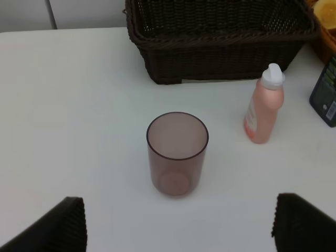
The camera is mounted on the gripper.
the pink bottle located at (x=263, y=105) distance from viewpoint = 0.422 m
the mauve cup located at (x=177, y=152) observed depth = 0.413 m
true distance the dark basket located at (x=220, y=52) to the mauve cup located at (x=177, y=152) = 0.183 m
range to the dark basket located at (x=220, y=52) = 0.495 m
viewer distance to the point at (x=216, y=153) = 0.459 m
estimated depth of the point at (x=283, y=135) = 0.485 m
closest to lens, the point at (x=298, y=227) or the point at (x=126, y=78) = The point at (x=298, y=227)
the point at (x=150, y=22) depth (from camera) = 0.626 m
